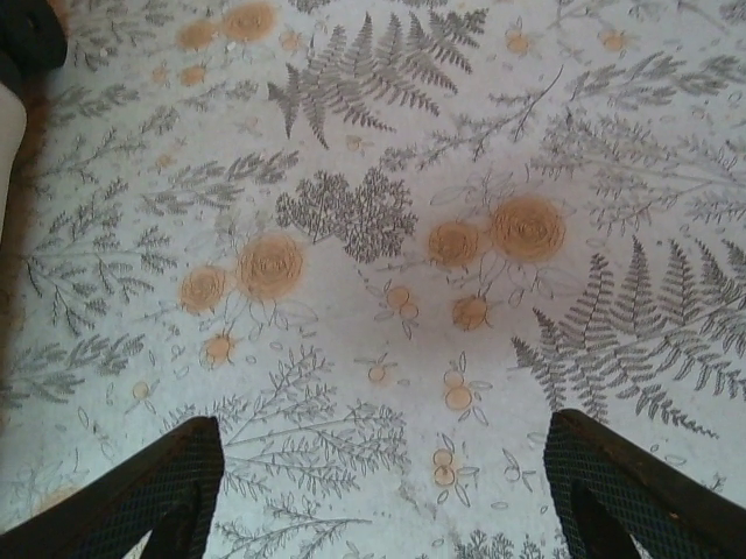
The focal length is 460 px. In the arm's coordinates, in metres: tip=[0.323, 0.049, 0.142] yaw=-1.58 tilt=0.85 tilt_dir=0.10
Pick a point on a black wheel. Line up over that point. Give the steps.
Black wheel: pixel (32, 35)
Spot straight below the gripper: (419, 449)
Error right in the image: about -0.251 m
Error up in the image: about 0.272 m
Image right, in the arm's axes = (cos(yaw), sin(yaw)) = (cos(-1.58), sin(-1.58)) = (-0.009, -1.000)
Image up, in the arm's axes = (-sin(yaw), cos(yaw)) = (1.000, -0.009)
Move = error right * image right + error up * image up = -0.251 * (-0.009, -1.000) + 0.272 * (1.000, -0.009) = (0.274, 0.249) m
Target = tip + move = (0.323, 0.049) + (0.274, 0.249) = (0.597, 0.298) m
Length of the move = sqrt(0.274^2 + 0.249^2) = 0.370 m
Lined up already (within 0.02 m)? 0.370 >= 0.02, so no
